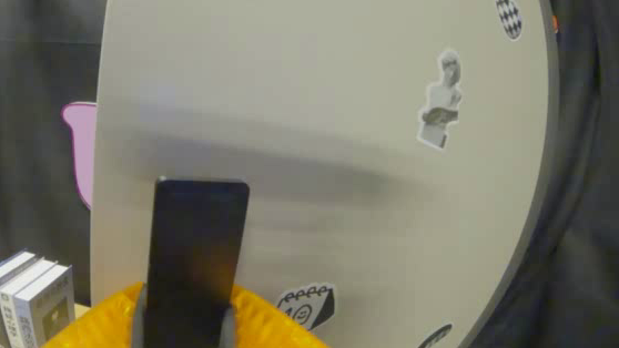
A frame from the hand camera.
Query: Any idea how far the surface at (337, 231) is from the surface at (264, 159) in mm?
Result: 53
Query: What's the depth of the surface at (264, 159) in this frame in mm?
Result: 141
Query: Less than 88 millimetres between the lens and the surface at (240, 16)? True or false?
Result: False.
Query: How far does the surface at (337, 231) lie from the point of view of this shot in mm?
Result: 164
